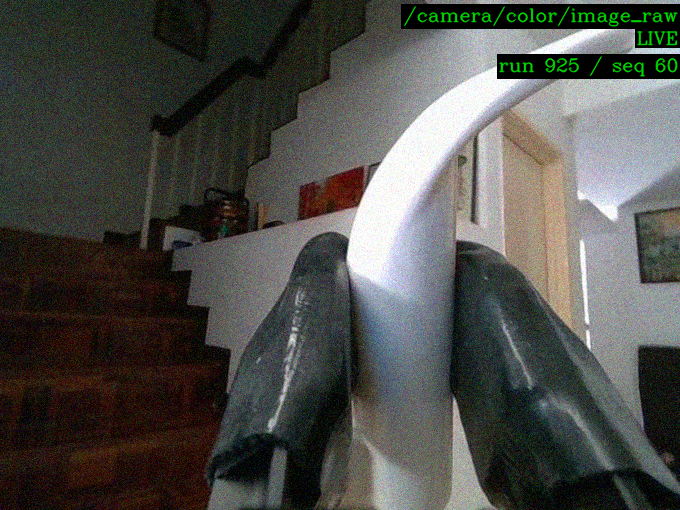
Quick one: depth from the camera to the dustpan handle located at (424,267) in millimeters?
Around 74 millimeters
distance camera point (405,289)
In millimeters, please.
Around 74 millimeters
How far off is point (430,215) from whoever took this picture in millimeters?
Around 73 millimeters
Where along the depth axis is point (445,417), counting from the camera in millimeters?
Around 84 millimeters
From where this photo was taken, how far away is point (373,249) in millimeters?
Around 75 millimeters
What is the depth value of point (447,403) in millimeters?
Around 84 millimeters
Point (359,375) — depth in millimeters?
Around 82 millimeters
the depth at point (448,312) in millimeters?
Around 77 millimeters
